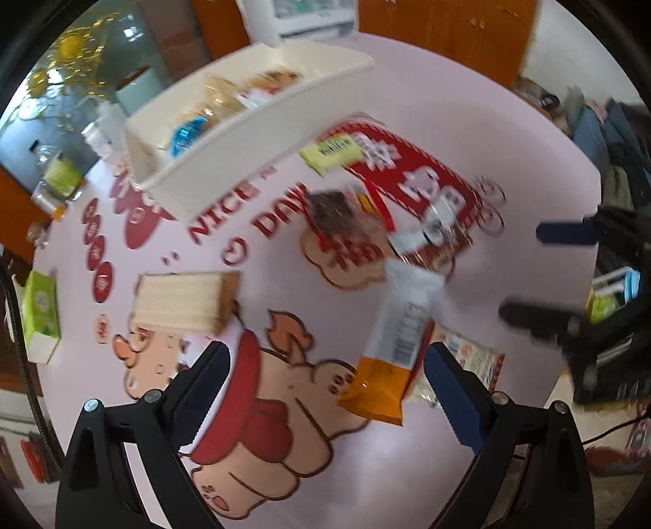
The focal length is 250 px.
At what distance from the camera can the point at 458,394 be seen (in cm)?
7.2

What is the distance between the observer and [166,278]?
0.219m

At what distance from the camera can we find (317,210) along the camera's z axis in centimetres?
21.6

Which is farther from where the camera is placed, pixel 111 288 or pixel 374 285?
pixel 111 288

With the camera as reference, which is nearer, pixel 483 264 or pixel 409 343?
pixel 409 343

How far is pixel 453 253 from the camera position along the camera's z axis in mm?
210

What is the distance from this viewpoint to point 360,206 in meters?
0.225

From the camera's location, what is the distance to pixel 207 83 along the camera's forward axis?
0.276 metres

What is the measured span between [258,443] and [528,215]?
378 mm

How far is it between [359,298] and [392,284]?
31 millimetres

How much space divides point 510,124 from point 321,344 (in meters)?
0.477

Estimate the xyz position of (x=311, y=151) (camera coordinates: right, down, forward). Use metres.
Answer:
(-0.013, -0.140, 0.257)

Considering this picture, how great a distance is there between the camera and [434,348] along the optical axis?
0.097m

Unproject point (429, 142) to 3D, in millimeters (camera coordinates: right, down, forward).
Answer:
(138, -173, 272)

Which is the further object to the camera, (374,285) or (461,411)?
(374,285)

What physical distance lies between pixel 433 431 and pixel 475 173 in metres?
0.288

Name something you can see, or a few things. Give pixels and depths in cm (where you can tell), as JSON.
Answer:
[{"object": "white tray", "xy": [228, 163], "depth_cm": 22.6}, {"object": "orange-and-white bar", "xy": [393, 346], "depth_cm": 17.4}, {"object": "yellow-green pack", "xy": [332, 153], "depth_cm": 25.2}, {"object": "green tissue box", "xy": [39, 313]}, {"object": "dark brown pack", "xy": [336, 216], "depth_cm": 21.5}, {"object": "beige wafer pack", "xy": [183, 301], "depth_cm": 20.7}]

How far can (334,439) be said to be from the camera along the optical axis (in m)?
0.170
